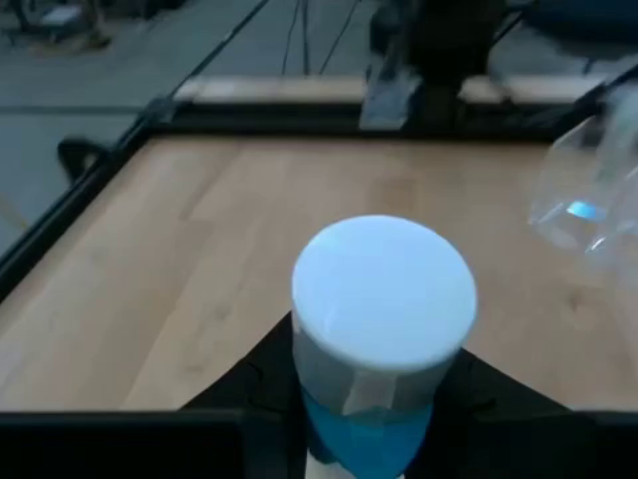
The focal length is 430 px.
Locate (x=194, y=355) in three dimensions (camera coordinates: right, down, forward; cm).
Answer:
(-9.1, 8.5, 31.0)

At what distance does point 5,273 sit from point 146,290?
0.13 metres

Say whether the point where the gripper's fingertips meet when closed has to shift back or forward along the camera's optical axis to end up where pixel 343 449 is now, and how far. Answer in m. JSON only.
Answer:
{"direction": "back", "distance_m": 0.042}

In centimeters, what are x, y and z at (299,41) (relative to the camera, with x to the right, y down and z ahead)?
(-15.0, -148.9, 324.8)

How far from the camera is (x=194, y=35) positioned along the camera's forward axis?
11.790ft

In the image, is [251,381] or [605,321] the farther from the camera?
[605,321]

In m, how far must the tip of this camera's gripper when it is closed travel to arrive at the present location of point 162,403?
0.23

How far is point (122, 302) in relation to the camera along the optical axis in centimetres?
35.1

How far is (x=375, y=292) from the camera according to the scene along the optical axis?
6.2 cm

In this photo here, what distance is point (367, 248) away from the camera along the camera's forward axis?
0.07 metres

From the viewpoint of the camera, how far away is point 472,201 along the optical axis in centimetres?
41.7

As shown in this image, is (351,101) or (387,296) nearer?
(387,296)

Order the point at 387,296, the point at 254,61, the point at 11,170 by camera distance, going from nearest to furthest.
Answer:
the point at 387,296, the point at 11,170, the point at 254,61

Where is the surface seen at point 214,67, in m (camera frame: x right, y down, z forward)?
(-0.743, -1.220, 3.026)

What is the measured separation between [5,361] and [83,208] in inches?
7.34

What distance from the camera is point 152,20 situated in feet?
13.26

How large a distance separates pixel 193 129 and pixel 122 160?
0.10 meters

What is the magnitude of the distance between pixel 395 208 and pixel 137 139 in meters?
0.34

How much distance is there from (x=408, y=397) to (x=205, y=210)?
401 millimetres

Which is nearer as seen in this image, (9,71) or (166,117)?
(166,117)

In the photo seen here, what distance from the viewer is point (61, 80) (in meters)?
3.10

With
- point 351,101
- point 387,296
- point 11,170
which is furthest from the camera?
point 11,170

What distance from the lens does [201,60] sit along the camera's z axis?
3.12m

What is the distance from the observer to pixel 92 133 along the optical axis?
2.42 meters

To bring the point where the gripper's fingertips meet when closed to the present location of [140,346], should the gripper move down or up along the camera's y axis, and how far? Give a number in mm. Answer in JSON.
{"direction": "down", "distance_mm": 61}

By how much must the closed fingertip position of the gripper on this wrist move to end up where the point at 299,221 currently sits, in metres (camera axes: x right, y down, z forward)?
(-0.025, -0.037, 0.304)

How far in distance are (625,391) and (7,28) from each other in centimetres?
551.8
